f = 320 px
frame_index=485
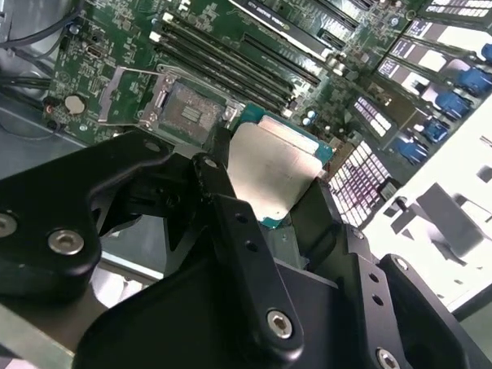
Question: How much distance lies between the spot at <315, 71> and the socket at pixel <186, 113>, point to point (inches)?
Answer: 5.6

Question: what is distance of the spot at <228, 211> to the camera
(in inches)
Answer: 3.4

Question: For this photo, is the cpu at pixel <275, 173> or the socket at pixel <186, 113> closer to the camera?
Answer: cpu

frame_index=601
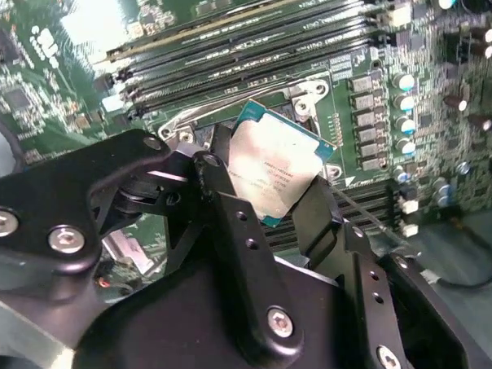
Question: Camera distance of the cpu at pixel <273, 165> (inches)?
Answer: 5.5

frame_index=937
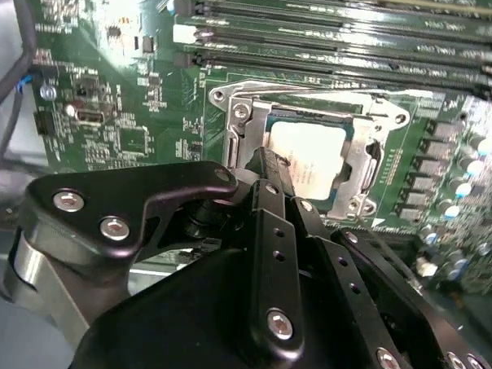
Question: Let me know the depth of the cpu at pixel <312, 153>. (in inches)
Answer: 6.7

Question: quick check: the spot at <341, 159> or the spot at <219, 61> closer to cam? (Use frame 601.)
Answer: spot at <219, 61>

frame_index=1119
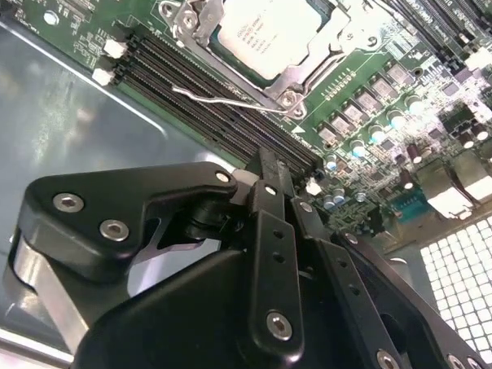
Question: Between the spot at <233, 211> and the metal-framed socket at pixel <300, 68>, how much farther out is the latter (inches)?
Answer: 2.6

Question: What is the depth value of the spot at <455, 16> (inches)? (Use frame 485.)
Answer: 9.9

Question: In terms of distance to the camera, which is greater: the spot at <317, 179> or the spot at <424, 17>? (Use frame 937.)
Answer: spot at <317, 179>

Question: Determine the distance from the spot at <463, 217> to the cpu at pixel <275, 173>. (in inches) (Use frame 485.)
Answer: 10.6

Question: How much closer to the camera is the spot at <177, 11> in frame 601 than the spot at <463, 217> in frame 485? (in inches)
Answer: 6.1

